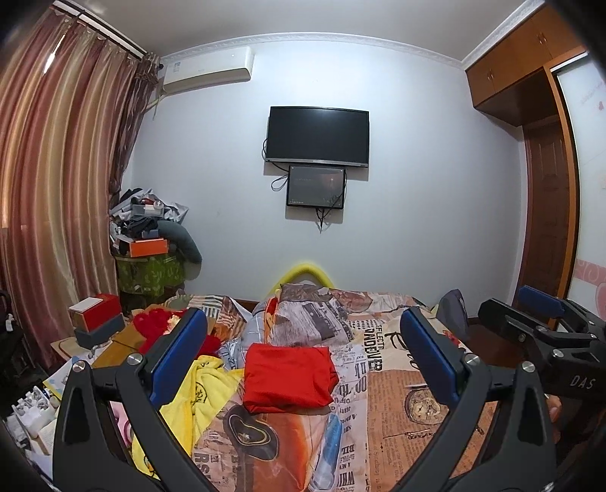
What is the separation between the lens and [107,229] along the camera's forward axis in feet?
4.223

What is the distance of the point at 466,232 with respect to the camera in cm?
163.1

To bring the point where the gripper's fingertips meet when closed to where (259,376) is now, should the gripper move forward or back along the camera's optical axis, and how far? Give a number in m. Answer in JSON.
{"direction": "forward", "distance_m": 0.369}

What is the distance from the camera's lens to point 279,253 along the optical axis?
173.6 centimetres

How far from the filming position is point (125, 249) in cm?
125.9

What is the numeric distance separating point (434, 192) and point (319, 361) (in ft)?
5.288

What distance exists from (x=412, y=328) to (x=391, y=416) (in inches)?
17.56

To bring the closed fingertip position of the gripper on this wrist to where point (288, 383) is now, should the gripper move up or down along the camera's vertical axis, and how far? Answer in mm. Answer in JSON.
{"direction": "down", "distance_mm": 305}

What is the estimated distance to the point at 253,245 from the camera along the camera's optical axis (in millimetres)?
1740

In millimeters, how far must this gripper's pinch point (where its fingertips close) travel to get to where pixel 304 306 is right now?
752

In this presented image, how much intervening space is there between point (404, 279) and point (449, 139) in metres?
1.255

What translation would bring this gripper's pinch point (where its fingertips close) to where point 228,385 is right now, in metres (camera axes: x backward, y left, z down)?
(-0.325, 0.180, 0.303)

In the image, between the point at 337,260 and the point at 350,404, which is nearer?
the point at 350,404

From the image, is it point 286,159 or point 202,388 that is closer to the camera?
point 202,388

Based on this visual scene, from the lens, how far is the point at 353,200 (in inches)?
65.07

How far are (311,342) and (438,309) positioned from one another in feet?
4.478

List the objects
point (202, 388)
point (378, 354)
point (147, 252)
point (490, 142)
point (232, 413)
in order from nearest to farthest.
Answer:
point (232, 413) < point (202, 388) < point (378, 354) < point (147, 252) < point (490, 142)

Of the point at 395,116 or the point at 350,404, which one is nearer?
the point at 350,404

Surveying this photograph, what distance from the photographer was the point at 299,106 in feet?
4.925

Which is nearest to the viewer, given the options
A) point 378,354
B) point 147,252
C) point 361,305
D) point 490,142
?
point 378,354

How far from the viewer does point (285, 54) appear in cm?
149.6

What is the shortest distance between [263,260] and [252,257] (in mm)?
92

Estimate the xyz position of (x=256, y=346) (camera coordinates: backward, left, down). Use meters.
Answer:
(-0.608, 0.135, 0.296)

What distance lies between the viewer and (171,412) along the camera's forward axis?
13.16 inches

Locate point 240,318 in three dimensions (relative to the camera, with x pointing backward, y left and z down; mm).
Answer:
(-1096, 318, 378)

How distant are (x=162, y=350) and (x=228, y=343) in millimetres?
801

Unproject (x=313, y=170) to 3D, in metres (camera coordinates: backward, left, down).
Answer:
(-1.555, -0.065, -0.504)
